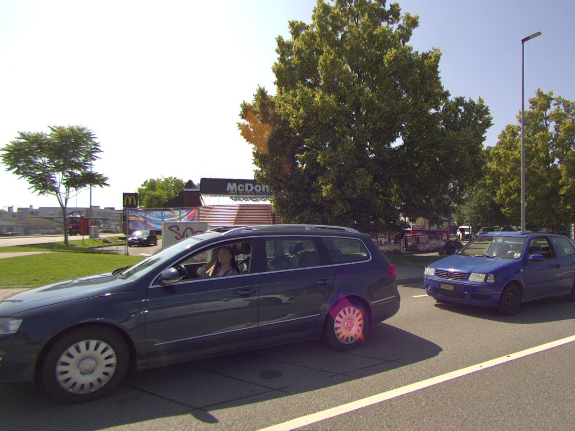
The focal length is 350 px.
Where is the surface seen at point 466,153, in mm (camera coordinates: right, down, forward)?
(6195, -2077, 11849)

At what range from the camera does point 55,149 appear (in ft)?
86.5

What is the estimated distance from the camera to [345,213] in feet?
44.4

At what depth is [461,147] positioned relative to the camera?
12.0m

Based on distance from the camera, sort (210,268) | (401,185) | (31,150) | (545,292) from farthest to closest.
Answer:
(31,150), (401,185), (545,292), (210,268)

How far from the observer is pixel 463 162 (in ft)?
41.2

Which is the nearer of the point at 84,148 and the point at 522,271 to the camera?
the point at 522,271

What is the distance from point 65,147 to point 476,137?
2726cm

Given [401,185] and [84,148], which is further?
[84,148]

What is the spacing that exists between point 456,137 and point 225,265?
35.3 ft

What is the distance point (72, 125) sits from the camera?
27.1m

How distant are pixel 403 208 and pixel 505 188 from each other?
1672 cm

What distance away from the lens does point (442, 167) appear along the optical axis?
1378cm

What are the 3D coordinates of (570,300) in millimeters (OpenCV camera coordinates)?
(5536, 1602, 6527)

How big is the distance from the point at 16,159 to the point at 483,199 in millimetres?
40461

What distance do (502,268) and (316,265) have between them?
3.68m

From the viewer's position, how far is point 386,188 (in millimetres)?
16899

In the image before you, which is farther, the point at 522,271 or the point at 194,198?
the point at 194,198

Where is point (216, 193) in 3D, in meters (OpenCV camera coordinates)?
(-5.49, -1.64, 28.01)

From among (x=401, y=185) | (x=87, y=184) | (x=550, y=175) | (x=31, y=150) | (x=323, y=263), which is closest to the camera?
(x=323, y=263)

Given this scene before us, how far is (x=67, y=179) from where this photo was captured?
89.0 ft

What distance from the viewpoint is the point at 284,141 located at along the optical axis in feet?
49.0

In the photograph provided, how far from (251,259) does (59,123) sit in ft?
101
